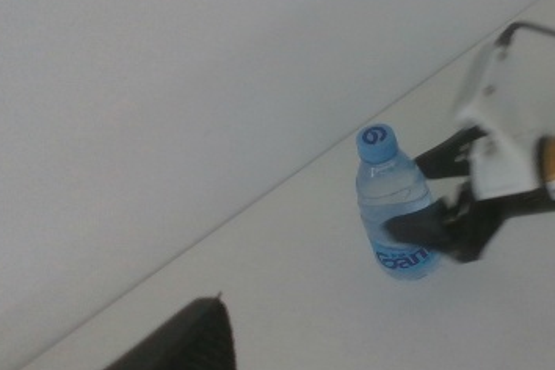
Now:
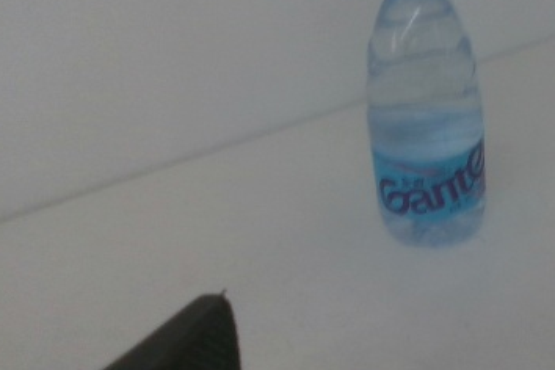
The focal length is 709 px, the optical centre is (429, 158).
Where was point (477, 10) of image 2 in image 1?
[411, 45]
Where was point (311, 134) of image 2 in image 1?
[308, 176]
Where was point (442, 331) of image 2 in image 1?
[430, 338]
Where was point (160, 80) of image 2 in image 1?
[199, 174]
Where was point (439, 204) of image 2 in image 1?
[415, 262]
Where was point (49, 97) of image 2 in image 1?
[131, 210]
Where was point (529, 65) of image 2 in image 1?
[457, 76]
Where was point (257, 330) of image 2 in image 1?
[320, 355]
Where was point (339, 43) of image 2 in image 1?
[315, 105]
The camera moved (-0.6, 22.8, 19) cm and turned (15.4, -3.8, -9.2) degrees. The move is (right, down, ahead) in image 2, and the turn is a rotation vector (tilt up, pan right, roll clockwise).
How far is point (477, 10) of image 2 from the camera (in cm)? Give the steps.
Same point in image 1: (411, 45)
Lens distortion: small
With the camera's turn undone = (411, 45) rotated by (-15.4, 3.8, 9.2) degrees = (461, 238)
Shift in y = 238 - 10 = 228 px
Pixels from centre = 238 - 158 = 80 px
Depth = (focal length × move down - pixels from centre × move ahead) / shift = (709 × 22.8 - 80 × 19) / 228 = (16165.2 - 1520) / 228 = 14645.2 / 228 = 64.2 cm
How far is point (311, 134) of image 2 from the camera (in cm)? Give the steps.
Same point in image 1: (308, 176)
Lens distortion: small
With the camera's turn undone = (308, 176) rotated by (-15.4, 3.8, 9.2) degrees = (335, 354)
Shift in y = 354 - 134 = 220 px
Pixels from centre = 354 - 158 = 196 px
Depth = (focal length × move down - pixels from centre × move ahead) / shift = (709 × 22.8 - 196 × 19) / 220 = (16165.2 - 3724) / 220 = 12441.2 / 220 = 56.6 cm
